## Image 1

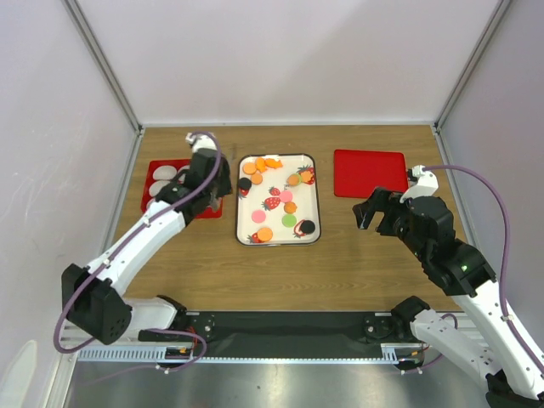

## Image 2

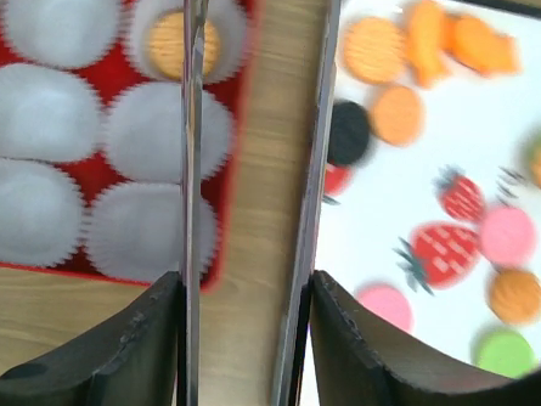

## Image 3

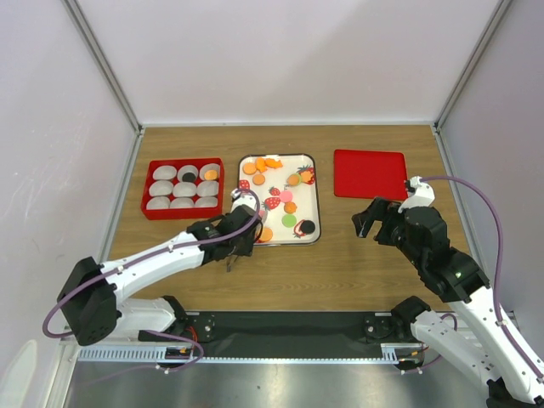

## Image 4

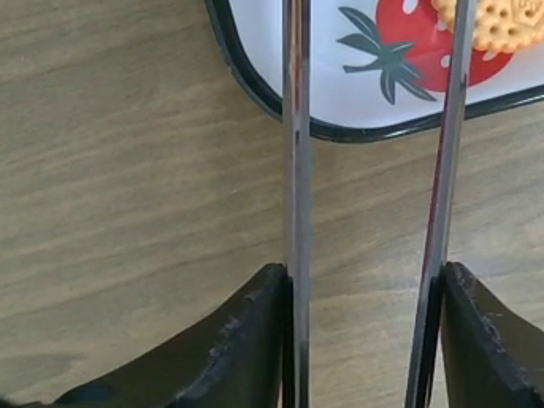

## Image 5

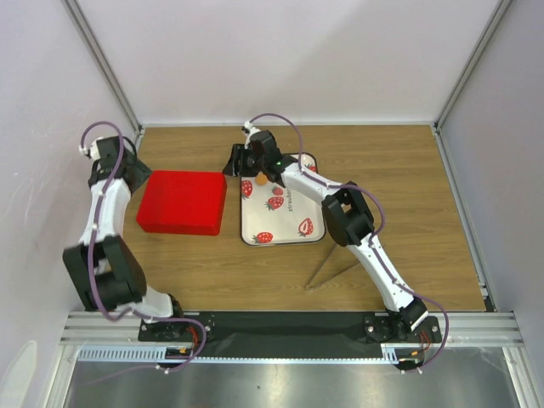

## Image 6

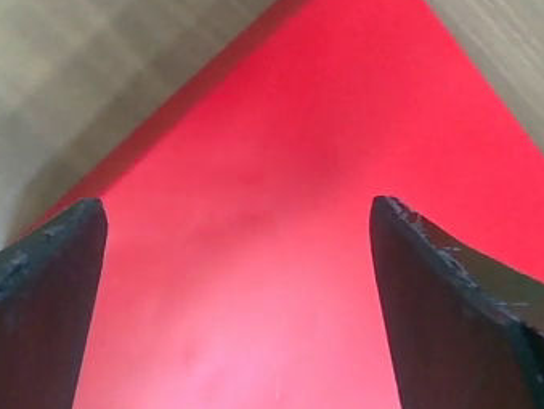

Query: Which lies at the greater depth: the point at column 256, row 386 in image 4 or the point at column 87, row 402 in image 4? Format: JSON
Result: {"value": "point at column 256, row 386 in image 4"}
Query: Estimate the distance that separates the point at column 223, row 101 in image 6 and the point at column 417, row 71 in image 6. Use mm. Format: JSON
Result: {"value_mm": 69}
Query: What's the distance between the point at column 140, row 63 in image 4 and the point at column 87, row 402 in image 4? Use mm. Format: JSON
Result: {"value_mm": 167}
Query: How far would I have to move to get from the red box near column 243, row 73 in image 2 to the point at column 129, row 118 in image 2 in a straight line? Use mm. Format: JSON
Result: {"value_mm": 80}
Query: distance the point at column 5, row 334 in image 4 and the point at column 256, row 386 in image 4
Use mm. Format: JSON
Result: {"value_mm": 176}
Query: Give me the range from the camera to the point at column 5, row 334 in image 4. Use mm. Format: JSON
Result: {"value_mm": 256}
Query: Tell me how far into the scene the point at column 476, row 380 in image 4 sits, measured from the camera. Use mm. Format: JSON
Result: {"value_mm": 95}
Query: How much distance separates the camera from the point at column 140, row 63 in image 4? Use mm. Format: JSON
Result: {"value_mm": 223}
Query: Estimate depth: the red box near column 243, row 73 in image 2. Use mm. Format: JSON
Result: {"value_mm": 315}
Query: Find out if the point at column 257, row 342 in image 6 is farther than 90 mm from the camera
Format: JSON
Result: {"value": true}
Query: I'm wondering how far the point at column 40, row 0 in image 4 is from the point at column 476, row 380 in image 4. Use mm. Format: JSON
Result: {"value_mm": 195}
